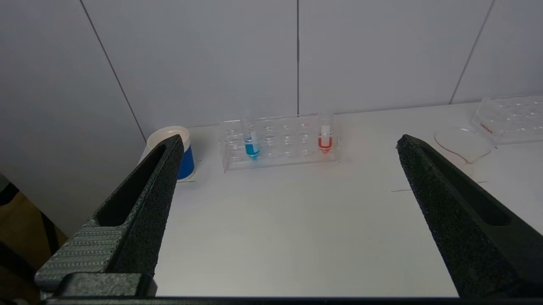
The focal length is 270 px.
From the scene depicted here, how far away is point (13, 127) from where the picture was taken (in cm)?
67.1

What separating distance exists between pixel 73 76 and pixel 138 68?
143 mm

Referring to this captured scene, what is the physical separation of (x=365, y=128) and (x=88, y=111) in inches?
26.04

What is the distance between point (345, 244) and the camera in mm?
419

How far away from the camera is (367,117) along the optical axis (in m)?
0.671

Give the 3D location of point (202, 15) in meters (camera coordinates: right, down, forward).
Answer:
(-0.126, -0.259, 0.523)

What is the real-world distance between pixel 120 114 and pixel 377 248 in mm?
629

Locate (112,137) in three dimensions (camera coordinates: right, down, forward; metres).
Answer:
(-0.409, -0.034, 0.713)

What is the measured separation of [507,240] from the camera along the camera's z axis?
0.068 meters

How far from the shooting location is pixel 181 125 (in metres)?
0.695

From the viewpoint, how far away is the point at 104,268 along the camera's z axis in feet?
0.209

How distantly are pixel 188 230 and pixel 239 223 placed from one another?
8.6 centimetres

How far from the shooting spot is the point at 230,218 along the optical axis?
1.555 feet

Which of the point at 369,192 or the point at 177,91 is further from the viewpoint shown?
the point at 177,91

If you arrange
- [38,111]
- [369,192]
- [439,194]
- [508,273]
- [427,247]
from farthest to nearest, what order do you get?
[38,111]
[369,192]
[427,247]
[439,194]
[508,273]

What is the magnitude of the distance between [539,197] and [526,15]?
14.75 inches

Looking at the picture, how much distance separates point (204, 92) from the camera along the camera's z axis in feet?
2.088

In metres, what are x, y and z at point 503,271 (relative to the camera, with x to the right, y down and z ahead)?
(0.055, 0.028, 0.064)

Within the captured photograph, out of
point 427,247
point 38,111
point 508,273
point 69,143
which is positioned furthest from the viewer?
point 69,143

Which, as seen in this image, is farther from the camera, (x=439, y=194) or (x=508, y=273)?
(x=439, y=194)

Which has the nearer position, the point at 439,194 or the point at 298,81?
the point at 439,194

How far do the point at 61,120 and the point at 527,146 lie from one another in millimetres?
1040

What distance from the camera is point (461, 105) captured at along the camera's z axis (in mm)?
656
